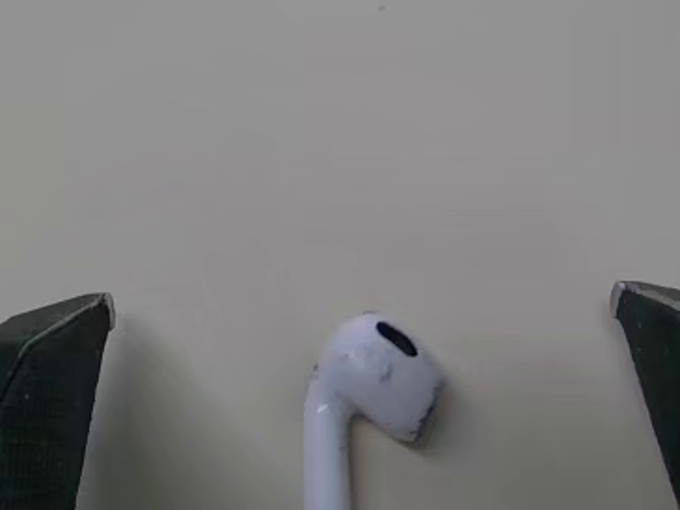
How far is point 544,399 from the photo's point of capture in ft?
0.332

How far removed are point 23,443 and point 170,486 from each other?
31 mm

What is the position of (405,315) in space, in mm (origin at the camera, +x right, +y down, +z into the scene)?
(9, 9, 107)

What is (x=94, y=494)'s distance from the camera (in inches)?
3.76

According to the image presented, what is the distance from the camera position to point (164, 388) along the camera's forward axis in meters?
0.103

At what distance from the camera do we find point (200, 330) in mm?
108

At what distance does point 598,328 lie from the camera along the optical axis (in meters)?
0.106

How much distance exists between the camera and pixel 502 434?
0.325 ft

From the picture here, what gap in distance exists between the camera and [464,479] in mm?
97

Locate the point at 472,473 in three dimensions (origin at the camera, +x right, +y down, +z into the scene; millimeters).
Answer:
(17, 29, 97)

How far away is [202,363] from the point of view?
0.344 ft

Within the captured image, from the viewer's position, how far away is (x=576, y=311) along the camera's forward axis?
0.107 meters

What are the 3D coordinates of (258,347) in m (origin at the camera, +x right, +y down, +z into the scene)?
(-0.012, 0.013, 0.106)

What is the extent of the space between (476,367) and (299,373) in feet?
0.081

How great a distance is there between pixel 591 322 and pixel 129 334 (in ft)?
0.222

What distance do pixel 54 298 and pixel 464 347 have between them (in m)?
0.062
